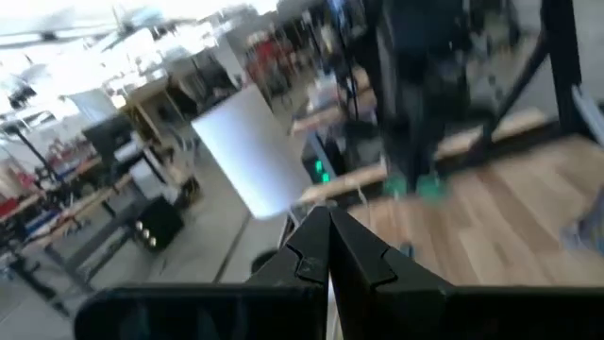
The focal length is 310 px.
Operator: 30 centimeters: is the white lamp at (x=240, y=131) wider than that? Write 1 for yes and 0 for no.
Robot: 0
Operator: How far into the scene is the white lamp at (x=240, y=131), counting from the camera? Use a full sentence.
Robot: The z-distance from the camera to the white lamp at (x=240, y=131) is 58.6 centimeters.
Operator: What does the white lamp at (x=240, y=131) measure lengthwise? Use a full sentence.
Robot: The longest visible dimension of the white lamp at (x=240, y=131) is 25.4 centimeters.
